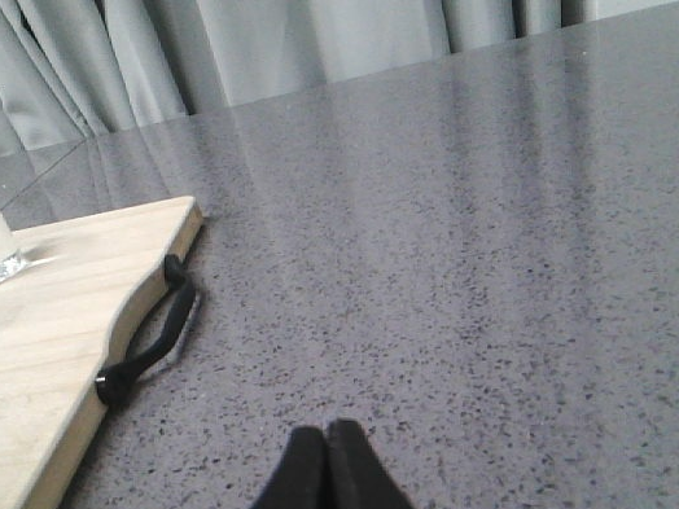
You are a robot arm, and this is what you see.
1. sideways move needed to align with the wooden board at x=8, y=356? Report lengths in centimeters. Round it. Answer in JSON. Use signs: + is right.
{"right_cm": -14}
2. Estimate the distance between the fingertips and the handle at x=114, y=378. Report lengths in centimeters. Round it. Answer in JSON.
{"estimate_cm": 15}
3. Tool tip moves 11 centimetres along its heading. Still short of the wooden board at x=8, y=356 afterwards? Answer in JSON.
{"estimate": true}
